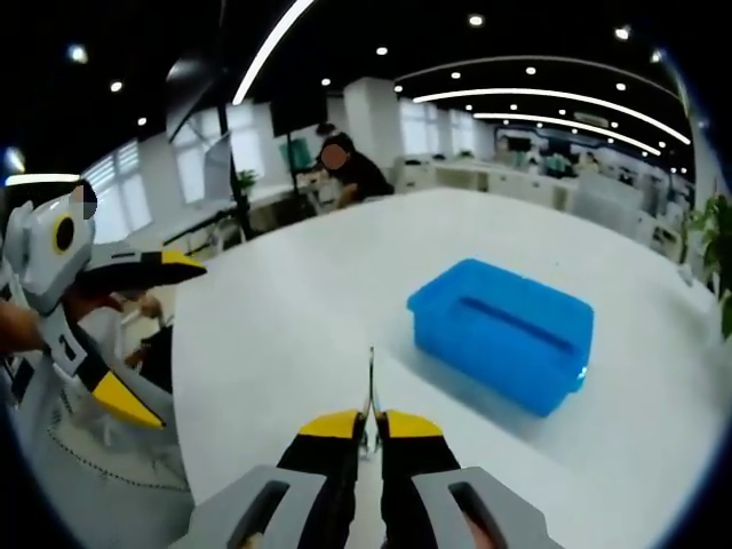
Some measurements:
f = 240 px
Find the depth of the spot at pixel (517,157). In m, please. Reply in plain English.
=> 3.654m or so.
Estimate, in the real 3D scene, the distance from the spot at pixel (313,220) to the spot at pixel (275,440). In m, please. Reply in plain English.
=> ~0.687m
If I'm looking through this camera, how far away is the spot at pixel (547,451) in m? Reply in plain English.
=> About 0.120m.
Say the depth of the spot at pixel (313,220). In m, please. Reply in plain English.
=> I'd say 0.742m.
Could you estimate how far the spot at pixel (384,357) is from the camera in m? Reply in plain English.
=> I'd say 0.237m.
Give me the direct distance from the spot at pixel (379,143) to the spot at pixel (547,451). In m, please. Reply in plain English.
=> Best guess: 4.121m.
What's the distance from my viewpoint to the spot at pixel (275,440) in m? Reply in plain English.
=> 0.164m from the camera.
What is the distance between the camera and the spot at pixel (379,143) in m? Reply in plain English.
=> The spot at pixel (379,143) sits about 3.375m away.
